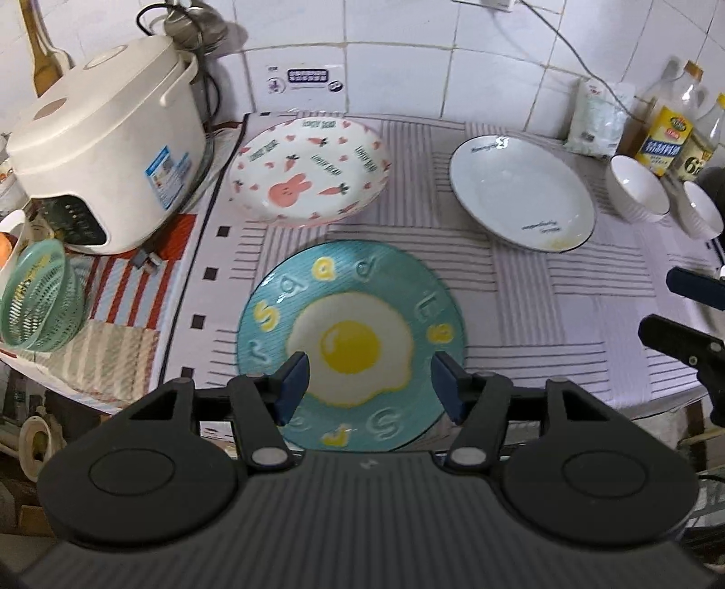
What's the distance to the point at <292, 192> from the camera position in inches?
15.7
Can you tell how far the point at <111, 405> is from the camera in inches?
12.4
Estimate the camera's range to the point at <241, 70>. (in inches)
16.5
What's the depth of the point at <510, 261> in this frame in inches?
14.2
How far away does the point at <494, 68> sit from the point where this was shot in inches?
16.0
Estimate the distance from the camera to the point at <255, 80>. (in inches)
17.3
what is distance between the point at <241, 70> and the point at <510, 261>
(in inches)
18.5
